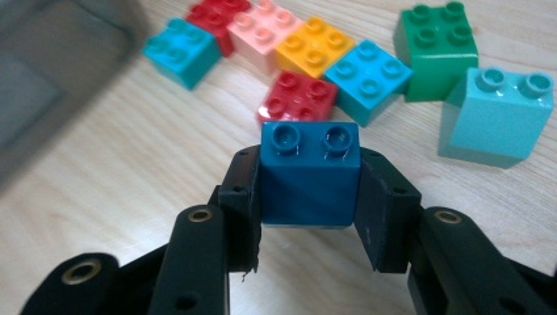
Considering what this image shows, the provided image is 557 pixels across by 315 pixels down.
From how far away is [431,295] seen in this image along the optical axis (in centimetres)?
6.4

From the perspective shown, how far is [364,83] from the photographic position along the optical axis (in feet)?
0.454

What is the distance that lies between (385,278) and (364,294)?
0.011m

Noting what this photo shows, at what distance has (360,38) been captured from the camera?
0.175 meters

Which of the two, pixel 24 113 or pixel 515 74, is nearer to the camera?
pixel 515 74

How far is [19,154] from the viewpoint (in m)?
0.173

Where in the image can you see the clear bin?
(58, 72)

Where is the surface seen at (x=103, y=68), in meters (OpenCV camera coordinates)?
(-0.119, -0.060, 0.192)

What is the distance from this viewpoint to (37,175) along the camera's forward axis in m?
0.167

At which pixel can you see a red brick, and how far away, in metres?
(298, 96), 0.142 metres

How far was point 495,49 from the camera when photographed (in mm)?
160

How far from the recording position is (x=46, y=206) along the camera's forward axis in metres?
0.158

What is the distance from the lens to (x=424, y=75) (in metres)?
0.143

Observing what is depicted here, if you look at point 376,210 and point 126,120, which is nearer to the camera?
point 376,210

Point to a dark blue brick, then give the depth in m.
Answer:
(309, 175), 0.086 m

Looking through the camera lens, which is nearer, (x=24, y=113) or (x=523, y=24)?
(x=523, y=24)

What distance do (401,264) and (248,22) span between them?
0.470 feet

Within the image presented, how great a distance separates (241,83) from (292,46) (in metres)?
0.040

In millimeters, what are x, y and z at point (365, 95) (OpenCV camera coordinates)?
(42, -29, 136)

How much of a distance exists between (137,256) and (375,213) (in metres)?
0.120
